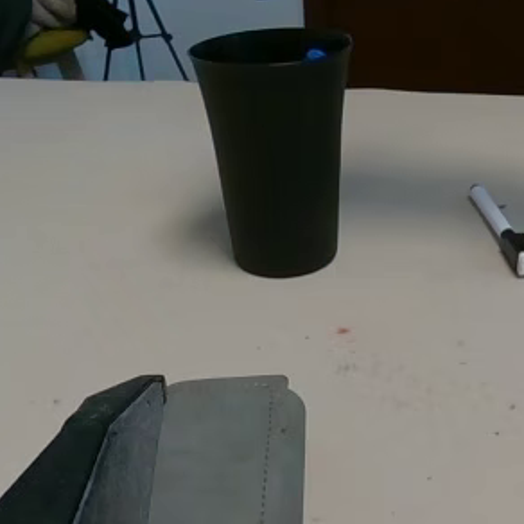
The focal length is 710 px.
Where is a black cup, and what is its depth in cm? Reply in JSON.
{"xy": [271, 83], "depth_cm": 31.3}
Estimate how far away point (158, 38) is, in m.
2.215
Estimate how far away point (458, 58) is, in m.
1.972
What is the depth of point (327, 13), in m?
2.000
